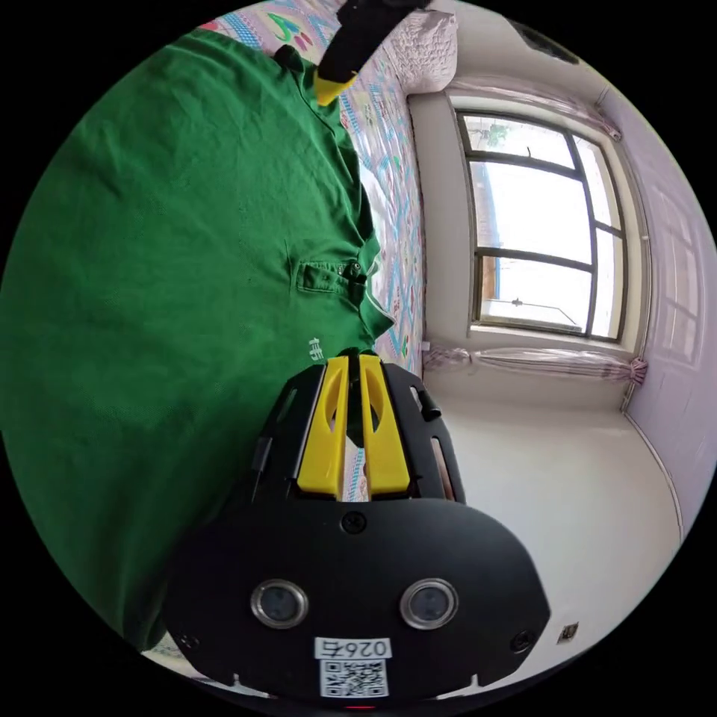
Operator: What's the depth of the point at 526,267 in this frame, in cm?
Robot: 166.0 cm
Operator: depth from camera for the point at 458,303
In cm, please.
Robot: 186.3 cm
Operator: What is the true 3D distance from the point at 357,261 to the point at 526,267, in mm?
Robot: 2350 mm
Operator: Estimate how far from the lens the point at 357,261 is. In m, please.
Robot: 0.355 m
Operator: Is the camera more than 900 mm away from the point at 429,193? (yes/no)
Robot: Yes
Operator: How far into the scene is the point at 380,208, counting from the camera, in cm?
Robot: 50.7 cm
